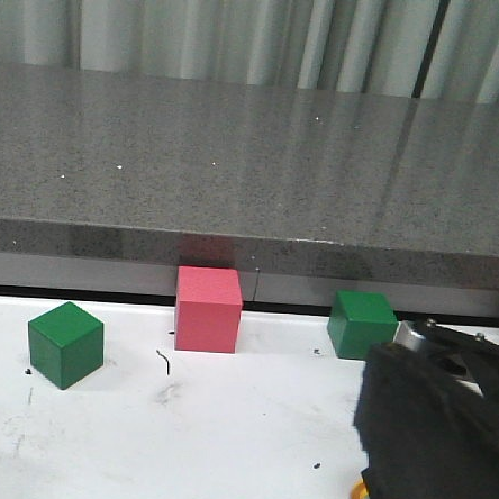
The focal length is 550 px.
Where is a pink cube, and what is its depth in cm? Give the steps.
Position in the image: (208, 315)
Opposite edges: (206, 351), (211, 269)
Span in the image = √((211 - 206)² + (351 - 269)²) = 82 px
Physical span ≈ 8.0 cm
Depth = focal length · physical span / span in the image = 550 · 8.0 / 82 = 53.7 cm
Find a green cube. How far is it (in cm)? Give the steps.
Position in the image: (65, 336)
Opposite edges: (32, 362), (102, 327)
Span in the image = √((102 - 32)² + (362 - 327)²) = 78 px
Physical span ≈ 7.1 cm
Depth = focal length · physical span / span in the image = 550 · 7.1 / 78 = 50.1 cm
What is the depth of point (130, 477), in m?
0.410
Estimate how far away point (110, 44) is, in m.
1.068
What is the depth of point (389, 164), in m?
0.758
